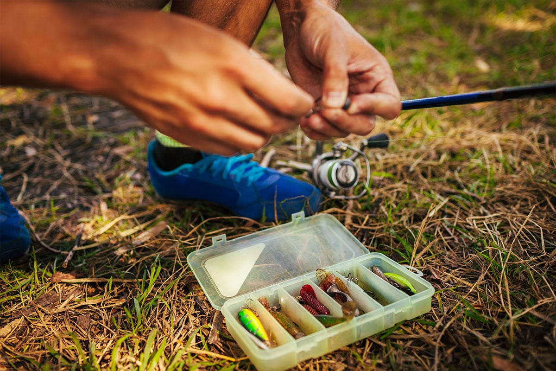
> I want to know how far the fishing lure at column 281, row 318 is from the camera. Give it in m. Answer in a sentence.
It's 0.686 meters away.
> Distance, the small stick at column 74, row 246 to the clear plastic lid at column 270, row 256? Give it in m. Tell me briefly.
Best guess: 0.265 meters.
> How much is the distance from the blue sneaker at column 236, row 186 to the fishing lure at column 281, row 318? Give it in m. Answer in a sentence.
The distance is about 0.238 meters.
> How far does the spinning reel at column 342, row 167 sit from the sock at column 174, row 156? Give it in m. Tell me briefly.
roughly 0.233 meters
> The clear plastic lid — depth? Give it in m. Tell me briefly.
Somewhere near 0.796 meters.
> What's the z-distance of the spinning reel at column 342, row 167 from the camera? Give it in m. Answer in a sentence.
It's 0.867 meters away.
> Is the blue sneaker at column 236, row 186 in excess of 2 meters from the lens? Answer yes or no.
No.
